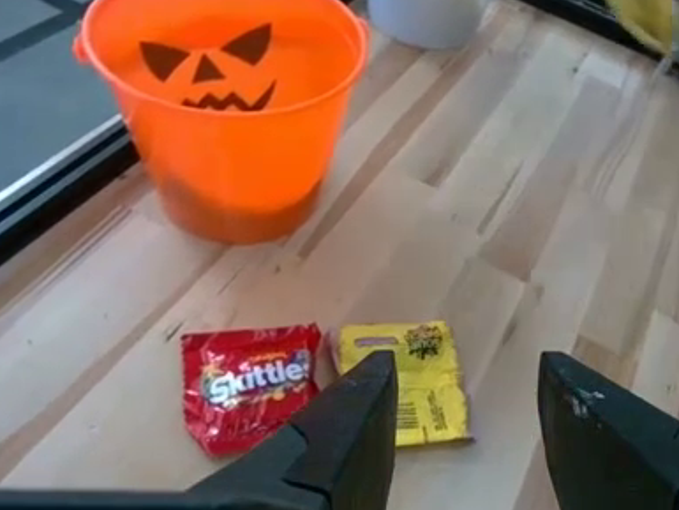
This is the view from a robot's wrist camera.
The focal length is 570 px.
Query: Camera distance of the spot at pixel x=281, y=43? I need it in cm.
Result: Measured from the camera, the spot at pixel x=281, y=43 is 40.0 cm away.
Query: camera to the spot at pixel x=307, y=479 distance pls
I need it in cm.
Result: From where the picture was taken, the spot at pixel x=307, y=479 is about 6.0 cm away.
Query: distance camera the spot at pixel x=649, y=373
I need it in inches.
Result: From the lens, the spot at pixel x=649, y=373 is about 13.4 in away.
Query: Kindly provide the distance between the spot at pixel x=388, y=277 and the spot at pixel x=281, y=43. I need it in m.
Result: The spot at pixel x=281, y=43 lies at a distance from the spot at pixel x=388, y=277 of about 0.174 m.
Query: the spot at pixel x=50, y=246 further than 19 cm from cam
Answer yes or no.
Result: yes
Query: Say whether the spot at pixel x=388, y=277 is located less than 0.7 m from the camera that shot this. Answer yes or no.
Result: yes
